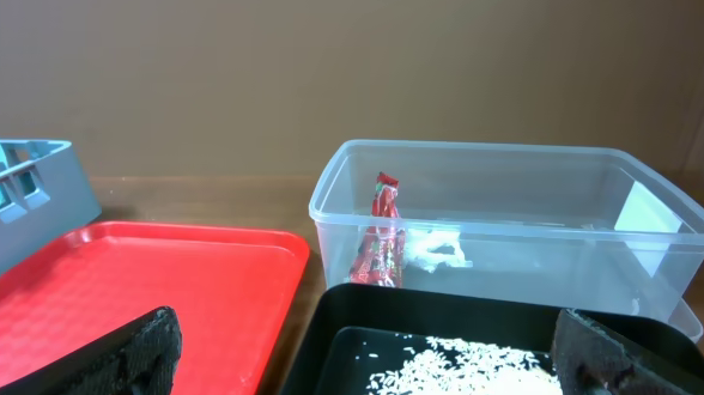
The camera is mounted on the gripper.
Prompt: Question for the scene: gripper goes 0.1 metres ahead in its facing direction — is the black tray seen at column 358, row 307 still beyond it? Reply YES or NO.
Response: YES

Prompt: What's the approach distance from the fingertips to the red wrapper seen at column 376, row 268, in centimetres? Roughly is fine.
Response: 19 centimetres

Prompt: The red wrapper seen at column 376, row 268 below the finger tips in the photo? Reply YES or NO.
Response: NO

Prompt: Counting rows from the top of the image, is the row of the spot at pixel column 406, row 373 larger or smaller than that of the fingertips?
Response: larger

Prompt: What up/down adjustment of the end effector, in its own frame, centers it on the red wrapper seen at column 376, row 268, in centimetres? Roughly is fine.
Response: down by 12 centimetres

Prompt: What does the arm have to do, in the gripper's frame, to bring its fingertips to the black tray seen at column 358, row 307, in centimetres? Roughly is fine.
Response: left by 1 centimetre, down by 16 centimetres and forward by 19 centimetres

